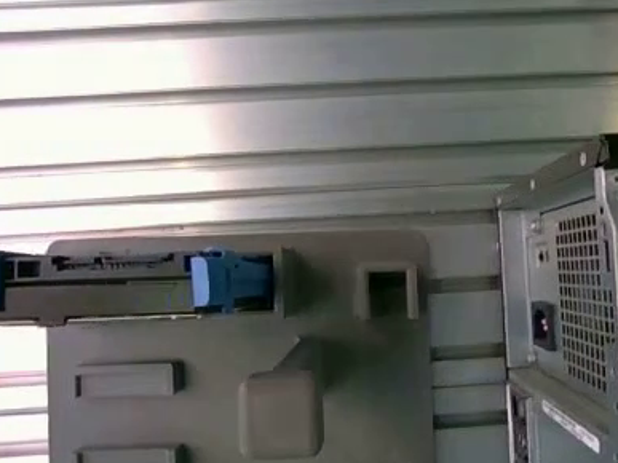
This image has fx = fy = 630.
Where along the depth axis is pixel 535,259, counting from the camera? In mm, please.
333 millimetres
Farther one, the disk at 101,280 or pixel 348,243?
pixel 348,243
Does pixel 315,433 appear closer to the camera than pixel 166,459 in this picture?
yes
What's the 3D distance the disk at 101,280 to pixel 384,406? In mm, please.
194 millimetres
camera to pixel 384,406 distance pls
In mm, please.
357 millimetres
